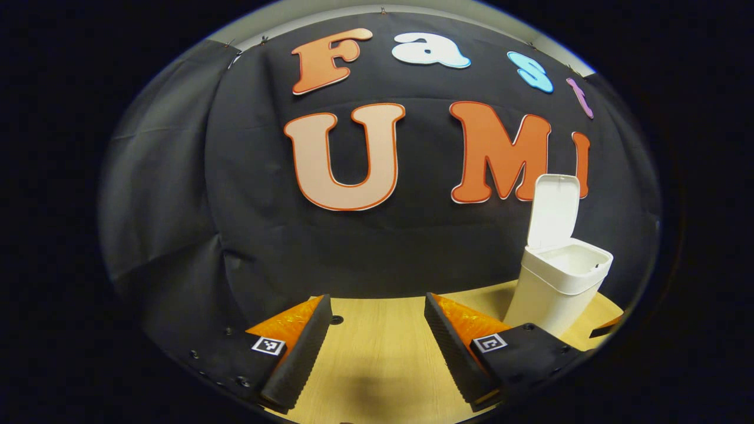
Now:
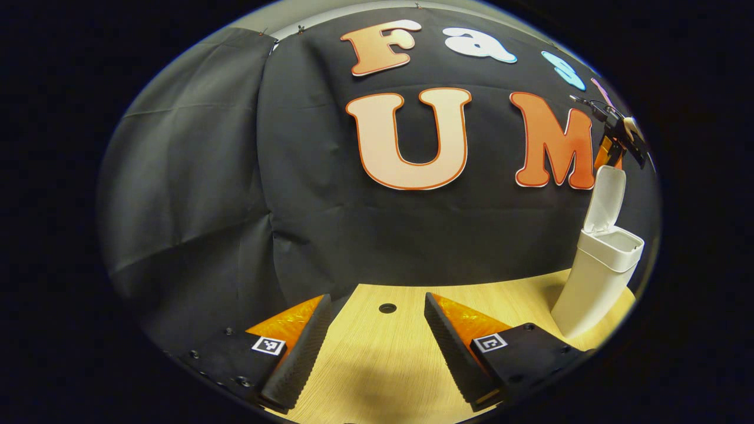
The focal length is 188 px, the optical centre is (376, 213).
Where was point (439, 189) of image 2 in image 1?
[372, 210]
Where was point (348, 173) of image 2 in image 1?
[289, 193]
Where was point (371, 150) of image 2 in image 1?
[306, 172]
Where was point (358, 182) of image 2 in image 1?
[299, 202]
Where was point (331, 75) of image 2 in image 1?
[277, 93]
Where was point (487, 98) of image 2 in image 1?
[425, 110]
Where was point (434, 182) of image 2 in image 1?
[366, 203]
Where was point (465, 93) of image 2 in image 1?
[398, 109]
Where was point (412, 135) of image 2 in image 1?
[345, 155]
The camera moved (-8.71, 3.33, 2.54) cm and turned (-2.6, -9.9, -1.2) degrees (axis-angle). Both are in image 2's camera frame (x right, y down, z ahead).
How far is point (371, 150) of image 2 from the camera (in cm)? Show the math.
Same point in image 1: (306, 172)
Lens distortion: too large to triangulate
Depth ≈ 45.6 cm
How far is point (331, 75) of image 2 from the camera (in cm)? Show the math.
Same point in image 1: (277, 93)
Lens distortion: too large to triangulate
Depth ≈ 39.7 cm
